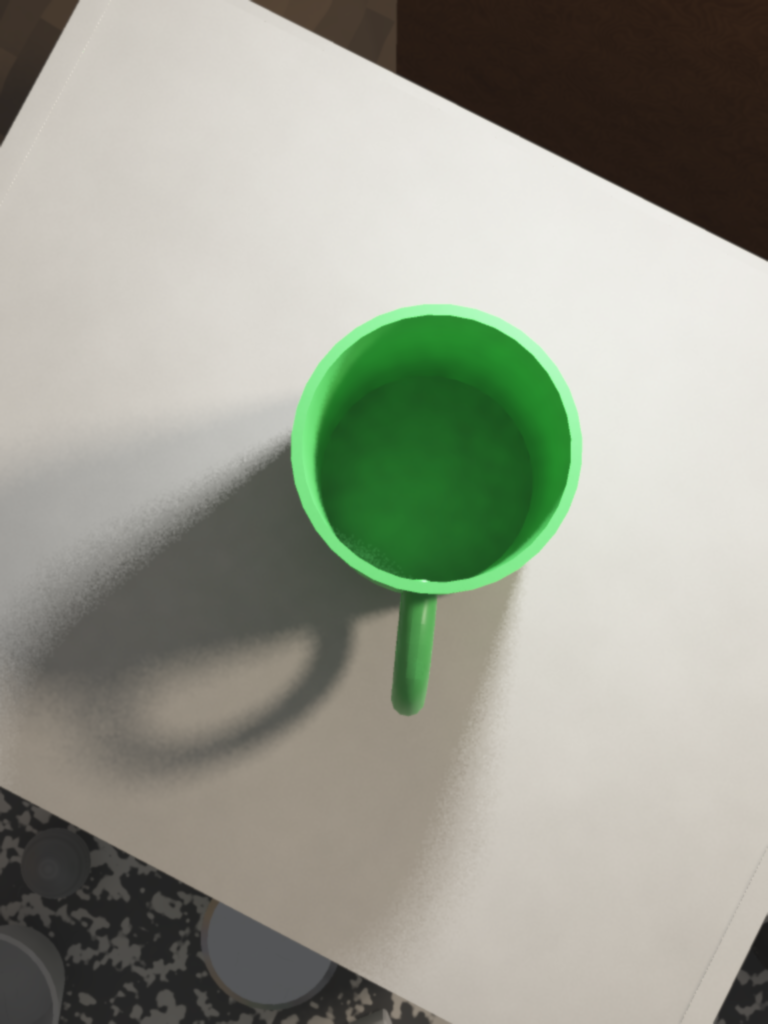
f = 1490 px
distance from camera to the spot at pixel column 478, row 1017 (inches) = 19.8
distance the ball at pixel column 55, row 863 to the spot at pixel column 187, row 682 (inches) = 14.9
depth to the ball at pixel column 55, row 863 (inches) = 33.1
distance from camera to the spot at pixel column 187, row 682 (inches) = 20.1
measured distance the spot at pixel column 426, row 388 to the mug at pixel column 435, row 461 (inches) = 1.0
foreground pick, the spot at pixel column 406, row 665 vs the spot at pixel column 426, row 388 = spot at pixel column 406, row 665
